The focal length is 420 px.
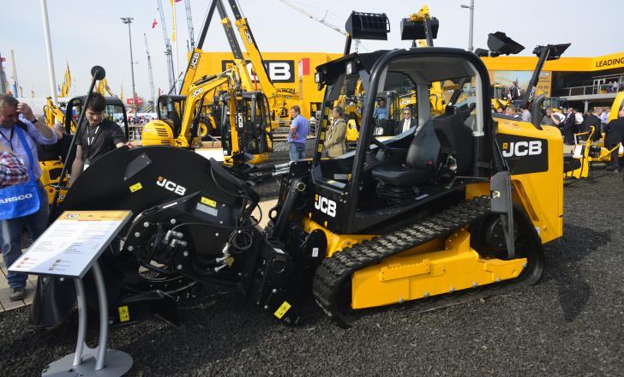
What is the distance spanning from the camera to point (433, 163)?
366 centimetres

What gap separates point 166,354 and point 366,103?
232 cm

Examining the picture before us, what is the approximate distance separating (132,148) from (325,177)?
1.74m

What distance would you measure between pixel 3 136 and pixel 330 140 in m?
2.85

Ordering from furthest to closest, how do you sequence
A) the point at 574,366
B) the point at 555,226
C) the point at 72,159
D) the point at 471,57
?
the point at 72,159
the point at 555,226
the point at 471,57
the point at 574,366

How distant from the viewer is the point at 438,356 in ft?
9.58

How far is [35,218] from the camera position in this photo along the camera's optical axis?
12.4 feet

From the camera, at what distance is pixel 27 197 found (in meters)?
3.60

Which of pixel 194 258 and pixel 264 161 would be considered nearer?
pixel 194 258

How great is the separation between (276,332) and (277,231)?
0.85 meters

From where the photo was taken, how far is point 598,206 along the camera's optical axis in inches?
284

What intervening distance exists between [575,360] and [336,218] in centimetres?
191

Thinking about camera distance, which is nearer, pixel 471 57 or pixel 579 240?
pixel 471 57

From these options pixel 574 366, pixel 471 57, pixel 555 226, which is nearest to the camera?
pixel 574 366

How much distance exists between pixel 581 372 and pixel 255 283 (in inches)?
90.9

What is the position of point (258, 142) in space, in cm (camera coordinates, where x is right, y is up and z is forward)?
(-150, 128, 1173)

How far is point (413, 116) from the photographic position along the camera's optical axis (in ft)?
15.6

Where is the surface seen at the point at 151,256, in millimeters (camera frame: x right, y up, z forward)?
(-1126, -477, 2938)

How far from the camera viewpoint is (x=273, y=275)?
3172 mm

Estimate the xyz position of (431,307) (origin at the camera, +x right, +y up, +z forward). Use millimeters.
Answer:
(1004, -997, 3520)

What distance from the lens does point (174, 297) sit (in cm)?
362

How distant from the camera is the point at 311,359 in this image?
2922mm

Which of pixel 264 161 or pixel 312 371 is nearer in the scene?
pixel 312 371
